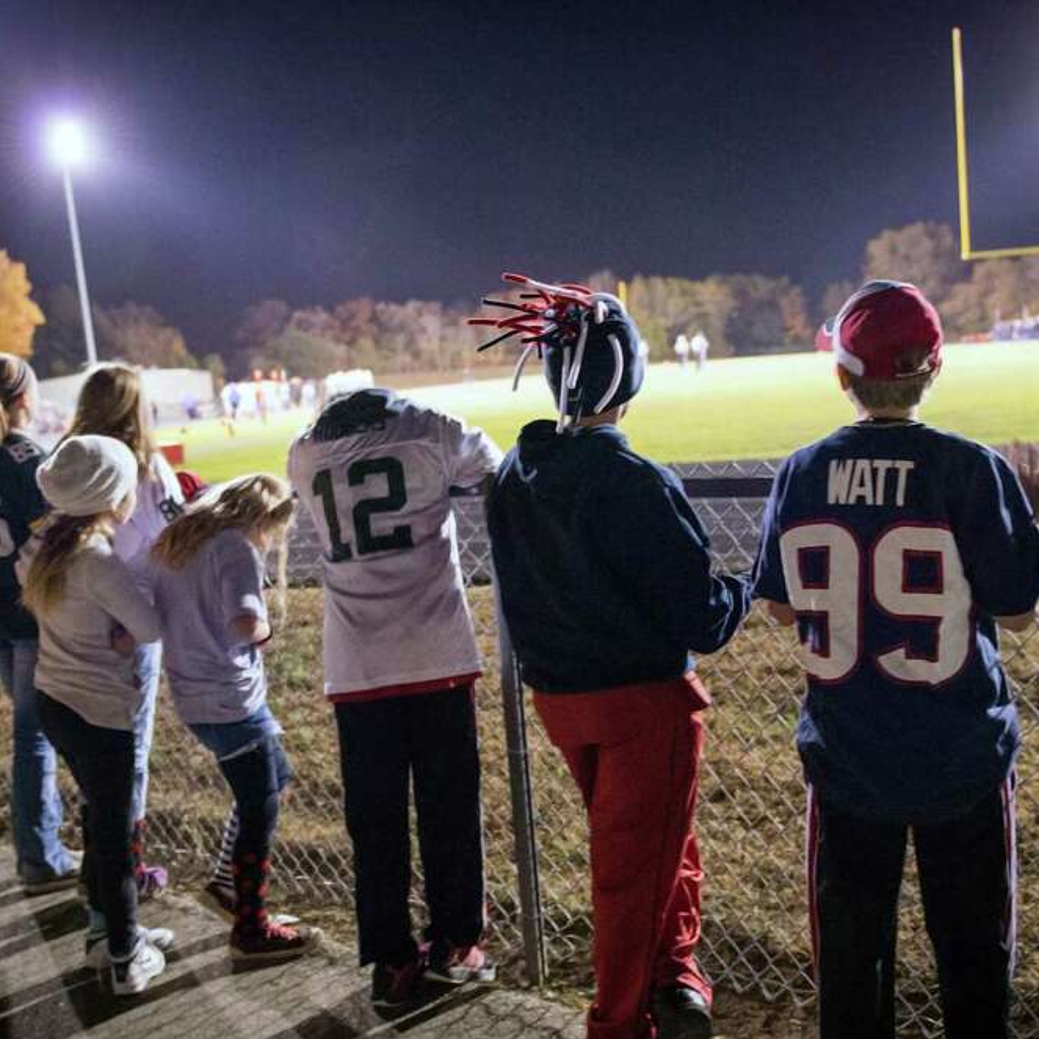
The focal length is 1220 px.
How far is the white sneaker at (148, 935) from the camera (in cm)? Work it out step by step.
Edges: (83, 949), (173, 946)
Physical size parallel to the image plane: about 29.8 cm
Size in pixels = sqrt((173 - 83)^2 + (949 - 946)^2) = 90 px
Distance from the camera = focal length * physical size / size in pixels = 1220 * 29.8 / 90 = 404.0 cm
